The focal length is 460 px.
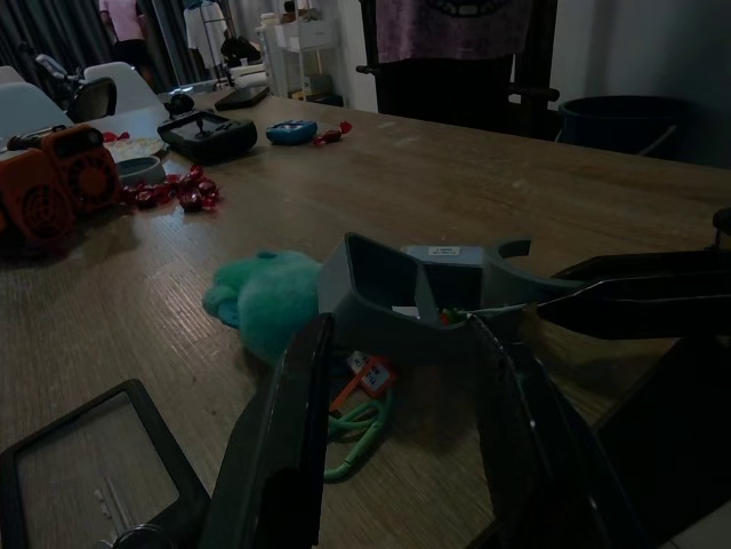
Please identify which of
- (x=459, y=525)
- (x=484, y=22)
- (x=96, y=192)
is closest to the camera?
(x=459, y=525)

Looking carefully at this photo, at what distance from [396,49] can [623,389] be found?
0.943 meters

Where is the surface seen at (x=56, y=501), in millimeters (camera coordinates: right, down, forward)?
(-135, 99, 196)

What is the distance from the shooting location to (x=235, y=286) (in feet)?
0.838

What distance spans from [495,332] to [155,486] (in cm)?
17.3

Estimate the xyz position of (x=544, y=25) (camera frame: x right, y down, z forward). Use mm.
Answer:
(450, -628, 1137)

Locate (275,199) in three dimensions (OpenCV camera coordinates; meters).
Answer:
(-0.093, -0.078, 0.469)

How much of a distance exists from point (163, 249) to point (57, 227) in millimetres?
136

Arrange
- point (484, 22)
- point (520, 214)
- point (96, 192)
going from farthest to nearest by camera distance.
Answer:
point (484, 22) > point (96, 192) > point (520, 214)

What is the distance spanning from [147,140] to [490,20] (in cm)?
67.6

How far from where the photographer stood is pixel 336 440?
20.4 centimetres

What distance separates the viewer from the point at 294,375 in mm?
81

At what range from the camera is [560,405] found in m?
0.076

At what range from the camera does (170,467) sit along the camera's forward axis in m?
0.199

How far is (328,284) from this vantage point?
208 millimetres

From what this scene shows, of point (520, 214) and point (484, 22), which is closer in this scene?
point (520, 214)

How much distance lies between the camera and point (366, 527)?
0.170m

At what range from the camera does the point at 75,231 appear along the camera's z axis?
46.3 centimetres

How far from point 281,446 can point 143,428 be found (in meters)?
0.192

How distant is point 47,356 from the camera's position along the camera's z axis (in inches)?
11.36

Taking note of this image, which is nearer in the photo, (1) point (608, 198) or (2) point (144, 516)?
(2) point (144, 516)

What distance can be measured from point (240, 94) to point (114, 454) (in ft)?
3.052

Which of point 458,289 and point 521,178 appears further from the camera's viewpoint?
point 521,178
